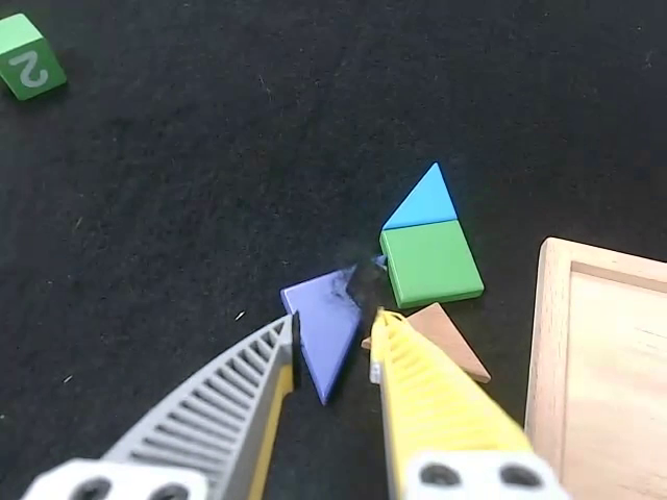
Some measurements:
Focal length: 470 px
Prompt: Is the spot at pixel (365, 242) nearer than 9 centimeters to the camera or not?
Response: No.

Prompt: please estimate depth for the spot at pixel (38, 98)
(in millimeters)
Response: About 254 millimeters.

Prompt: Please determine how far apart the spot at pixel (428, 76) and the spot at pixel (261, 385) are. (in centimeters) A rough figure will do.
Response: About 21 centimeters.

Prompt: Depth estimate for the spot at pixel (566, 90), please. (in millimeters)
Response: About 253 millimeters.

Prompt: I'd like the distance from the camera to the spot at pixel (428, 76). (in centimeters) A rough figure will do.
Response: About 26 centimeters.

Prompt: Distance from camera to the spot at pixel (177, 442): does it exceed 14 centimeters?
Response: No.

